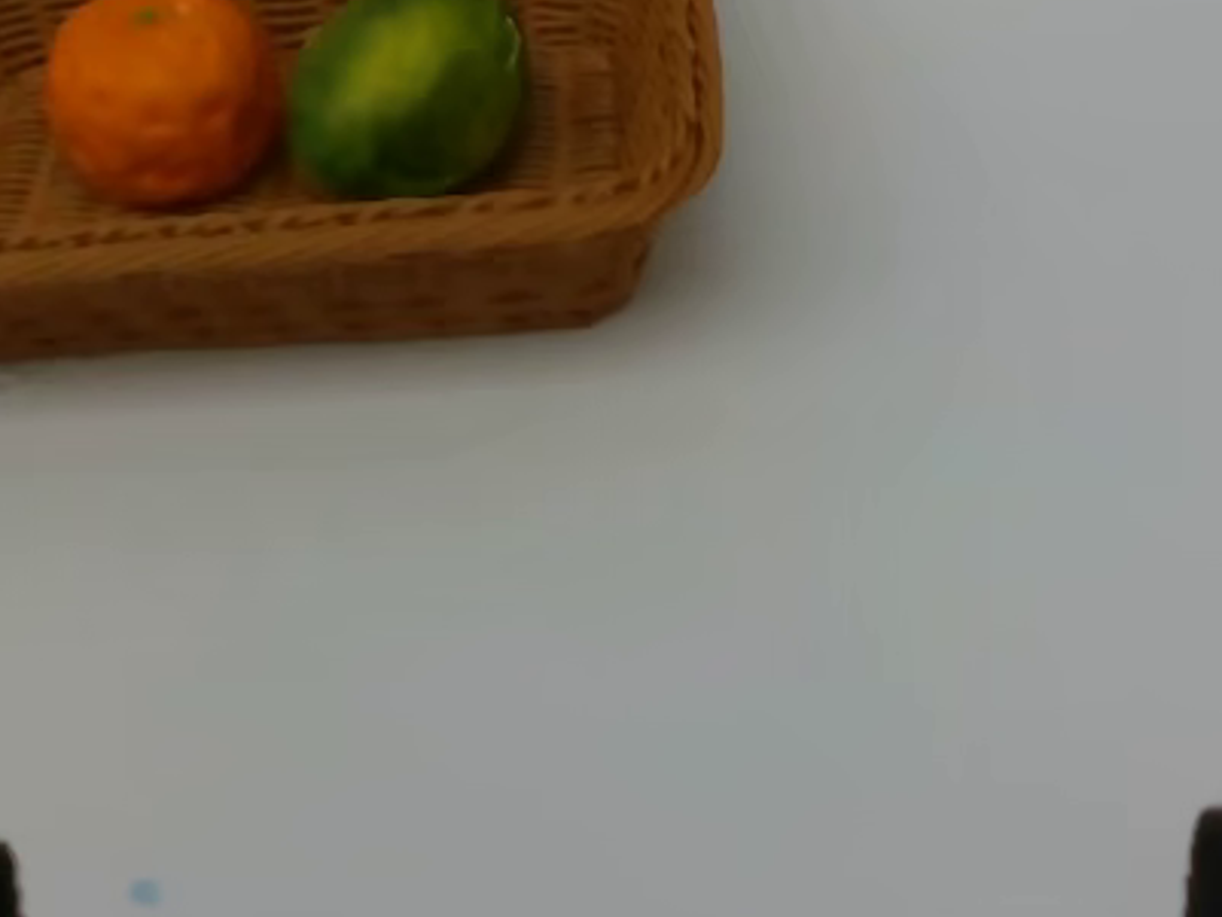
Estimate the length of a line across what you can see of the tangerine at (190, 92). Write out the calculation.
Actual size ≈ 6.9 cm
Edges: (44, 92), (278, 92)
Size in pixels = 278 - 44 = 234 px
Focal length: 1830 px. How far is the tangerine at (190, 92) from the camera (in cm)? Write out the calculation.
Distance = focal length × actual size / size in pixels = 1830 × 6.9 / 234 = 54.0 cm
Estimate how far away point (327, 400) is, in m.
0.537
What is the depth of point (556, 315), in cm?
53.5
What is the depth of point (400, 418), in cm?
52.8
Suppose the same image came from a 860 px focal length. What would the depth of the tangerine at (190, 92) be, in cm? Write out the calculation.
Distance = focal length × actual size / size in pixels = 860 × 6.9 / 234 = 25.4 cm
